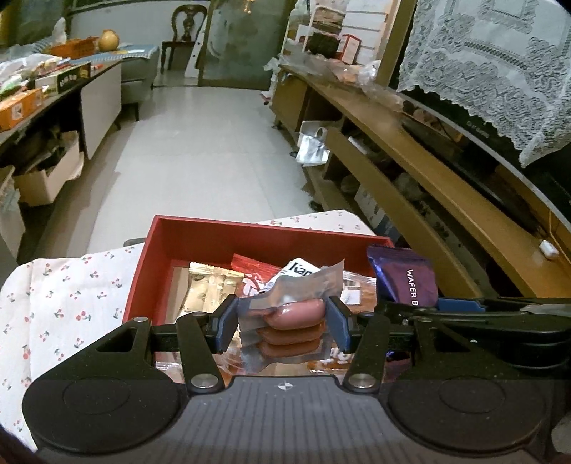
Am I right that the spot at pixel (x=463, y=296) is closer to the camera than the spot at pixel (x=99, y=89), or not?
yep
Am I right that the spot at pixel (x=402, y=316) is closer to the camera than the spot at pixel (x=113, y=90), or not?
yep
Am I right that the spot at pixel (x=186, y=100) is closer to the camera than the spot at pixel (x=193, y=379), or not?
nope
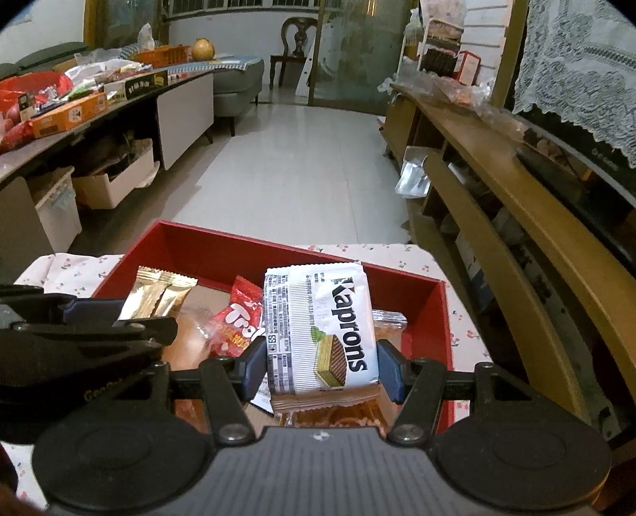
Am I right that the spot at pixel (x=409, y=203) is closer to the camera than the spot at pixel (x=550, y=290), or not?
nope
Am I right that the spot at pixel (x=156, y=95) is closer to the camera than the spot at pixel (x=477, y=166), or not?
nope
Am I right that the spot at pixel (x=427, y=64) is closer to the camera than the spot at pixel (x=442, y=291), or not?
nope
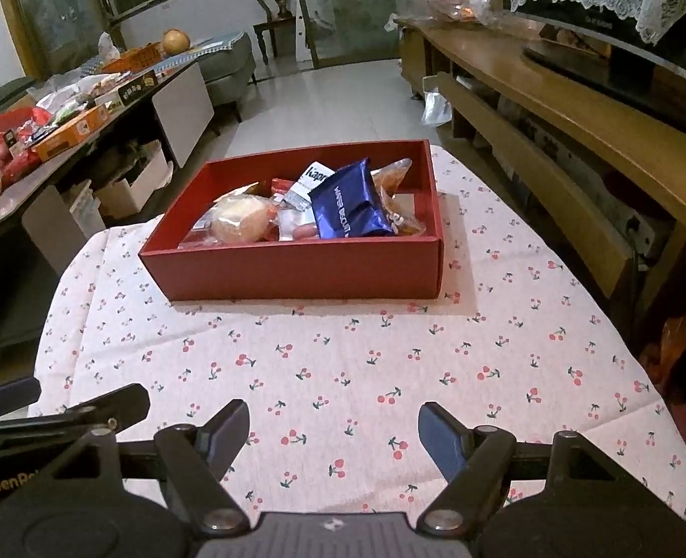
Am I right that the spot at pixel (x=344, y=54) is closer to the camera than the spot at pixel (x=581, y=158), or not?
nope
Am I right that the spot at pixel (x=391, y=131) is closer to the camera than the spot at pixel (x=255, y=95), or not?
yep
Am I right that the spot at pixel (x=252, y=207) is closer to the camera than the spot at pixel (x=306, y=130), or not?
yep
